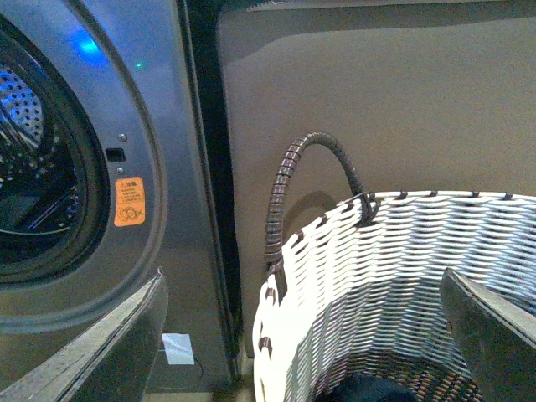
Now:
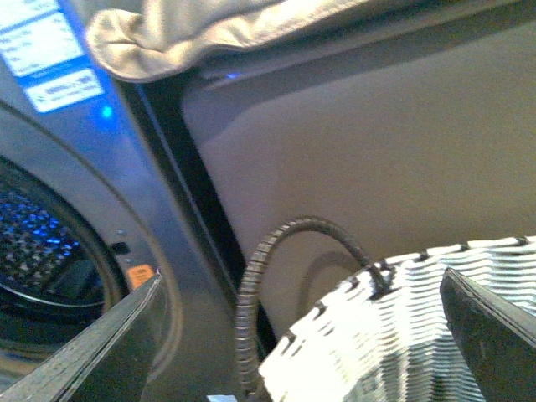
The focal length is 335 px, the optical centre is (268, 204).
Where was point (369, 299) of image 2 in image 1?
[356, 226]
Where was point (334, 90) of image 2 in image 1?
[359, 38]
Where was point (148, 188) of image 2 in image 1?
[168, 93]
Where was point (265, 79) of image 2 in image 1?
[304, 14]
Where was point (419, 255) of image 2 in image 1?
[399, 193]
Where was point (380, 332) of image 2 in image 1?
[355, 263]
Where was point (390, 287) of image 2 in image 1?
[373, 219]
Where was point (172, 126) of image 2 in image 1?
[202, 40]
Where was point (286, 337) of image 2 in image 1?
[296, 235]
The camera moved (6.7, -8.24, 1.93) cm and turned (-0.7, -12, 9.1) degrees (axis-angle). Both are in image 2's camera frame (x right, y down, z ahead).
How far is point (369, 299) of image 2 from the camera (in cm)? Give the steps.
Same point in image 1: (356, 226)
Lens distortion: small
Without the rotation = (356, 226) rotated by (0.7, 12, -9.1) degrees = (439, 202)
Shift in y = 202 − 299 = -97 px
Pixels from centre = 202 − 204 = -2 px
Depth = (focal length × move down − pixels from centre × move ahead) / shift = (335 × (-8.24) − (-2) × 1.93) / (-97) = (-2760.4 − (-3.86)) / (-97) = -2756.54 / (-97) = 28.4 cm
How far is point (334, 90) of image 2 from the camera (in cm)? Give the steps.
Same point in image 1: (359, 38)
Lens distortion: small
Without the rotation = (359, 38) rotated by (0.7, 12, -9.1) degrees = (409, 1)
Shift in y = 1 − 90 = -89 px
Pixels from centre = 1 − 204 = -203 px
Depth = (focal length × move down − pixels from centre × move ahead) / shift = (335 × (-8.24) − (-203) × 1.93) / (-89) = (-2760.4 − (-391.79)) / (-89) = -2368.61 / (-89) = 26.6 cm
